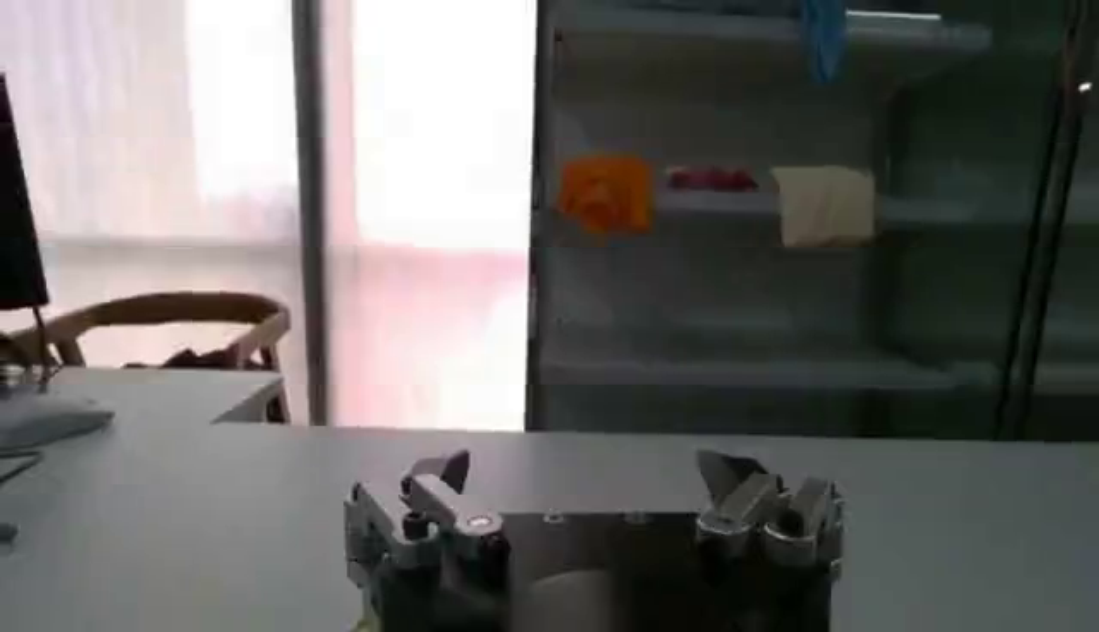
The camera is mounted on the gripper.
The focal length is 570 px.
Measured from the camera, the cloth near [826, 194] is 114.5 centimetres away.
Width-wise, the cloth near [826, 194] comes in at 19.4 centimetres.
